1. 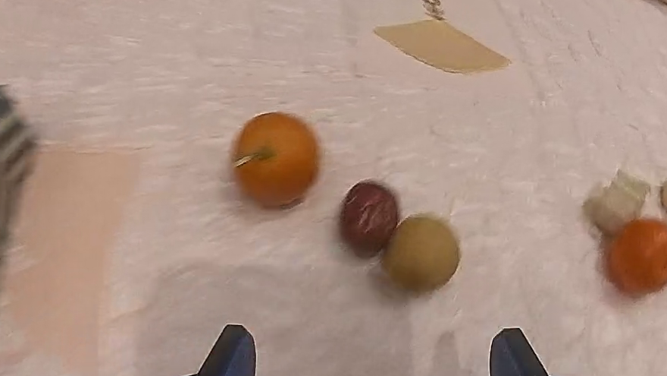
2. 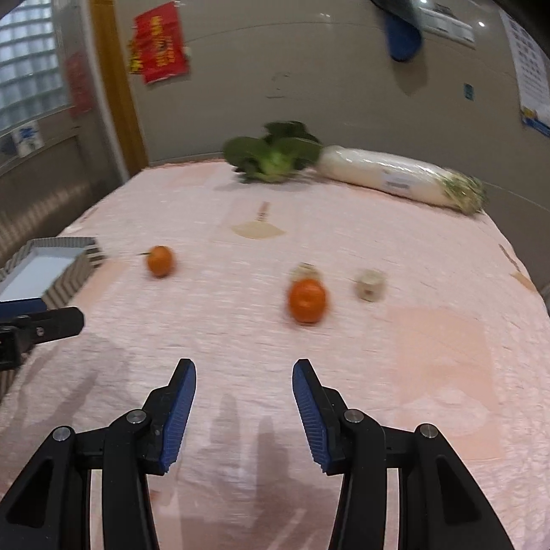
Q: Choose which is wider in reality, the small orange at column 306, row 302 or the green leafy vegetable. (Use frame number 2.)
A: The green leafy vegetable.
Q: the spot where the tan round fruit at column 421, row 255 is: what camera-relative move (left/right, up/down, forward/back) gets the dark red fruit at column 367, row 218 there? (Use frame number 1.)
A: 0.018 m to the right / 0.012 m down / 0.008 m back.
